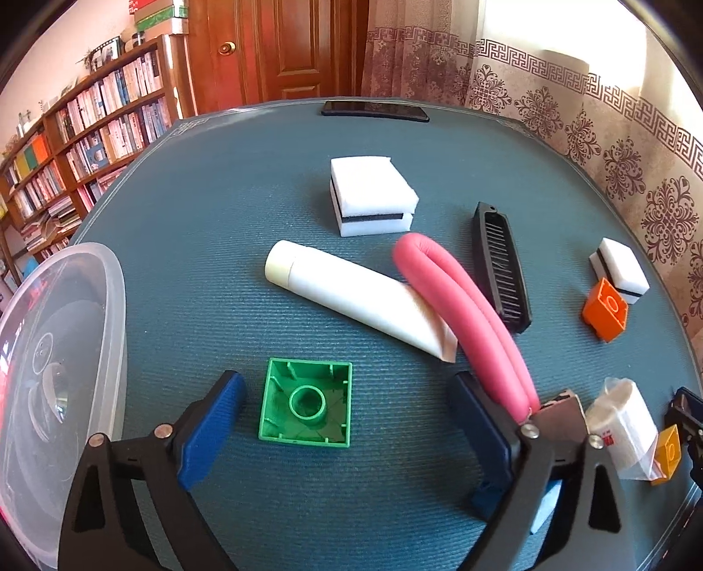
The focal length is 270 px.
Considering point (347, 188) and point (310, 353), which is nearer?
point (310, 353)

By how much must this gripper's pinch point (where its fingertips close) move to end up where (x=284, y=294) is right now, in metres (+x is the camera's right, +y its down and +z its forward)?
(-0.034, -0.038, 0.012)

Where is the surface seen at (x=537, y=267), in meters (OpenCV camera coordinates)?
(0.138, -0.024, 0.159)

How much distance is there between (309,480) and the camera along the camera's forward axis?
8.9 centimetres

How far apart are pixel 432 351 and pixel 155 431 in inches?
4.51

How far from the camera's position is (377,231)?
16.8 cm

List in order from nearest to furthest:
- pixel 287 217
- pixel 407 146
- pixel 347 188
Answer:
1. pixel 347 188
2. pixel 287 217
3. pixel 407 146

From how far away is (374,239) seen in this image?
169 mm

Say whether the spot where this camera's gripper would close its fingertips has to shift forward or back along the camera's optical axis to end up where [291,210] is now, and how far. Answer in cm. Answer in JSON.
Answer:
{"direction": "forward", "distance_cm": 5.7}

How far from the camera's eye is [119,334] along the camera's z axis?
12.2 centimetres

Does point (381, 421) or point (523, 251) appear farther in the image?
point (523, 251)

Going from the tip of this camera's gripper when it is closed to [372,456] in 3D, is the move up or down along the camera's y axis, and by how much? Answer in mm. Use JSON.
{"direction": "down", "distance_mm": 28}

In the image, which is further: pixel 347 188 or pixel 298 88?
pixel 298 88

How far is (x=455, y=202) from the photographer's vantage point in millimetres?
199

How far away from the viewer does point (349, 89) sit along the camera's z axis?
97.1 cm

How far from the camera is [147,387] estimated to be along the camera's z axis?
0.107 meters

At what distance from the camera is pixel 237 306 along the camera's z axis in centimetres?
13.8

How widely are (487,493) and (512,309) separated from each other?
90 millimetres

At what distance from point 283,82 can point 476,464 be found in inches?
53.27

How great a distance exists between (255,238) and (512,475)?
0.182 metres

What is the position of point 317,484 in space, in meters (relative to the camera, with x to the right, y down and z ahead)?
(-0.011, 0.073, 0.089)

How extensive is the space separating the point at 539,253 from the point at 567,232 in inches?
2.86

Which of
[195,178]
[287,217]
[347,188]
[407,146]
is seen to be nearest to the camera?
[347,188]

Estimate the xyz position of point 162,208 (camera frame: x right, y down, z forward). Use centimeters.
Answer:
(-17.4, -8.7, 20.1)

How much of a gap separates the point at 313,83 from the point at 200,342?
4.199 feet

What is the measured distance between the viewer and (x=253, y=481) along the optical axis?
8.7 centimetres

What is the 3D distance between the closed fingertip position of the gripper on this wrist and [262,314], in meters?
0.052
